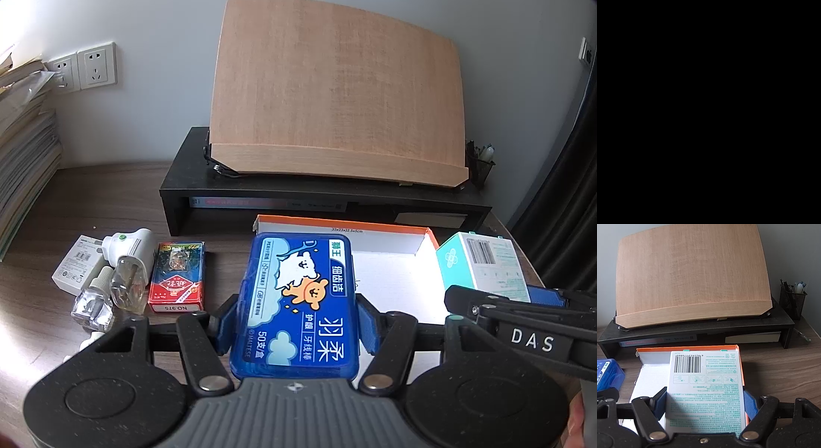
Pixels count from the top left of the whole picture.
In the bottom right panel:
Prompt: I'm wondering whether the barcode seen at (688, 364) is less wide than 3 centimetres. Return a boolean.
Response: true

